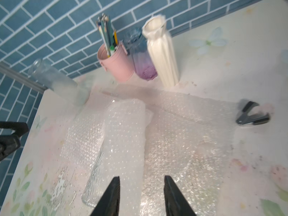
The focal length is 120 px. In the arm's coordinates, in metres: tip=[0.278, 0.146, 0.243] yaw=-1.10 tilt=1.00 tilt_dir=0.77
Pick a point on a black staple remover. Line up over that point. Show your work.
Black staple remover: at (252, 118)
Spot straight below the gripper: (179, 179)
Offset right in the picture ≈ 0.175 m
Offset up in the picture ≈ 0.116 m
Picture right, in the arm's axes = (cos(yaw), sin(yaw)) = (cos(-1.10), sin(-1.10)) = (0.454, -0.891)
Picture up, in the arm's axes = (-sin(yaw), cos(yaw)) = (0.891, 0.454)
Move = offset right × picture right + offset up × picture up = 0.175 × (0.454, -0.891) + 0.116 × (0.891, 0.454) = (0.183, -0.103) m
New position = tip + move = (0.278, 0.146) + (0.183, -0.103) = (0.461, 0.043) m
Distance to move = √(0.183² + (-0.103)²) = 0.210 m
Lined up to begin with (within 0.02 m)? 0.210 ≥ 0.02, so no
